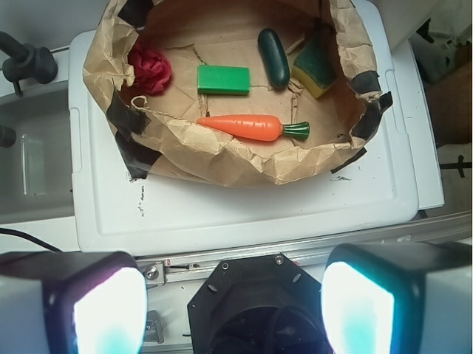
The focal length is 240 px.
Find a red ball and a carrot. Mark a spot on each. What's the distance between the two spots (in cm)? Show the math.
Red ball: pixel (151, 70), depth ≈ 27.1 cm
Carrot: pixel (248, 127), depth ≈ 27.5 cm
Gap in the image plane ≈ 12.8 cm
Depth gap = 27.5 - 27.1 = 0.4 cm
Straight-line distance = √(gap in the image plane² + depth gap²) = √(12.8² + 0.4²) = 12.8 cm
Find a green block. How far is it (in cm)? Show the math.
Position in the image: (222, 80)
Edges: (197, 79), (249, 80)
Size in the image = √((249 - 197)² + (80 - 79)²) = 52 px
Physical size ≈ 6.1 cm
Distance = focal length · physical size / size in the image = 240 · 6.1 / 52 = 28.2 cm
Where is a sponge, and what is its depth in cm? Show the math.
Position in the image: (315, 66)
Edges: (299, 51), (333, 82)
Size in the image = √((333 - 299)² + (82 - 51)²) = 46 px
Physical size ≈ 5.3 cm
Distance = focal length · physical size / size in the image = 240 · 5.3 / 46 = 27.7 cm
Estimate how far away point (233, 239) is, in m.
0.278
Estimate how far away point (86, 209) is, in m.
0.284
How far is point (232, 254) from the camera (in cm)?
27.9
